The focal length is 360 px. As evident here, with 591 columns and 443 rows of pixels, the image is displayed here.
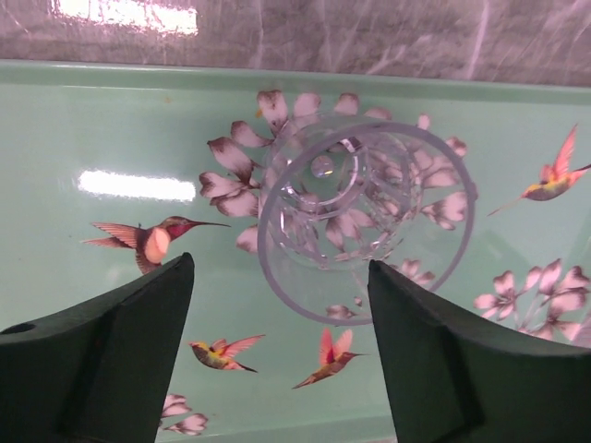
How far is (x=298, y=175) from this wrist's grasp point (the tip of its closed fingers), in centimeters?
7.9

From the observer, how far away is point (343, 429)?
33.0 cm

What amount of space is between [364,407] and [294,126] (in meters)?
0.263

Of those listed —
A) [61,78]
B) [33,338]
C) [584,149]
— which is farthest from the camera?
[584,149]

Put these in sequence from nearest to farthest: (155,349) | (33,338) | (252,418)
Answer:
(33,338) → (155,349) → (252,418)

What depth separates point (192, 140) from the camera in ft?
0.643

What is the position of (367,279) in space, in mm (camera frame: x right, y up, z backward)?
(52, -39, -258)

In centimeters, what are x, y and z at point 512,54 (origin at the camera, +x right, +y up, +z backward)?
(12.6, 9.8, -20.6)

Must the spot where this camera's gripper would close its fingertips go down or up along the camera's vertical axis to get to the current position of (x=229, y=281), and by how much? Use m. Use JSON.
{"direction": "down", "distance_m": 0.020}

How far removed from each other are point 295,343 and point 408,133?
17.2 cm

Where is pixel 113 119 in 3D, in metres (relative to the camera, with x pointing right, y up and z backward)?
(-0.093, 0.054, -0.185)

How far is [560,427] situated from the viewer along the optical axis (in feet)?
0.151

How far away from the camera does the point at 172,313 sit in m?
0.125

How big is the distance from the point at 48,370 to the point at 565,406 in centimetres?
8.0

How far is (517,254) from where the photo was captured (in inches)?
10.69

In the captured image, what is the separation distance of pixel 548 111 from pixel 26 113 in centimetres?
29.5

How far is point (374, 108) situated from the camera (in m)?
0.204

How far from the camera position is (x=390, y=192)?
0.229m

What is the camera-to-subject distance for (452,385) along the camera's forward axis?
6.9 centimetres

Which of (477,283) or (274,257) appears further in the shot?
(477,283)

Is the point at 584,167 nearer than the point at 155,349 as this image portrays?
No

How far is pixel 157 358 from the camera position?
11.3cm

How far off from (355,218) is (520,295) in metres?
0.170

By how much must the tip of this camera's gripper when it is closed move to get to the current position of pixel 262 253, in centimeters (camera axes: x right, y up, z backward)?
(-1.4, -0.1, -8.2)

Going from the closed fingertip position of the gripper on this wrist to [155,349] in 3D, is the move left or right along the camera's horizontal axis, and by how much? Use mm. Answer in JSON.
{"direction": "left", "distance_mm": 37}

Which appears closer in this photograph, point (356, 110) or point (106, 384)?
point (106, 384)
